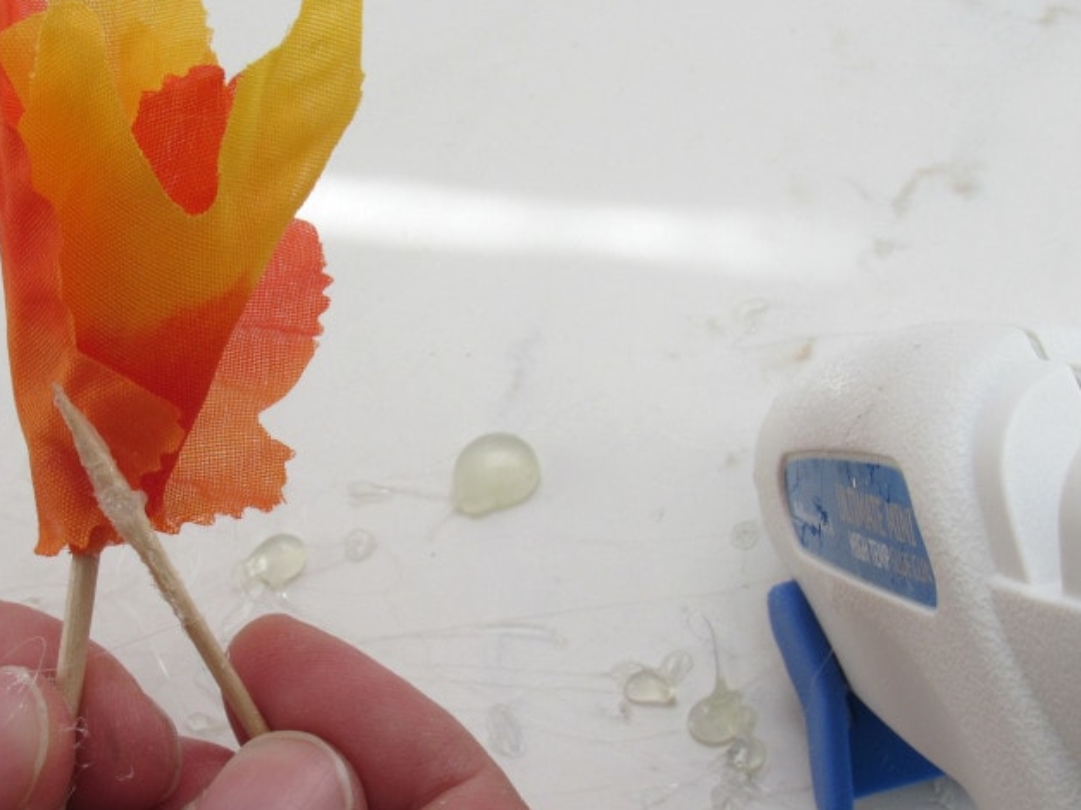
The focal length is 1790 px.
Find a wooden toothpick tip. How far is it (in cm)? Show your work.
Location: (156, 559)
Edges: (54, 386), (261, 735)
Size in pixels = sqrt((261 - 54)**2 + (735 - 386)**2) = 406 px
Real size ~ 3.5 cm
Distance = focal length * real size / size in pixels = 1790 * 3.5 / 406 = 15.4 cm
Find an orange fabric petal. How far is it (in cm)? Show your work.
Location: (250, 388)
Edges: (202, 521), (314, 230)
Size in pixels = sqrt((314 - 202)**2 + (521 - 230)**2) = 312 px
Real size ~ 3.0 cm
Distance = focal length * real size / size in pixels = 1790 * 3.0 / 312 = 17.2 cm
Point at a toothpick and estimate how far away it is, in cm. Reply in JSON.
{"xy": [71, 697], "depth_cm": 16.5}
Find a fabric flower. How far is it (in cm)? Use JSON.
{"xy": [156, 202], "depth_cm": 14.9}
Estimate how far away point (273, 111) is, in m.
0.15
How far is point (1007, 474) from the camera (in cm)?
17.2
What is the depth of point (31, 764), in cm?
16.0
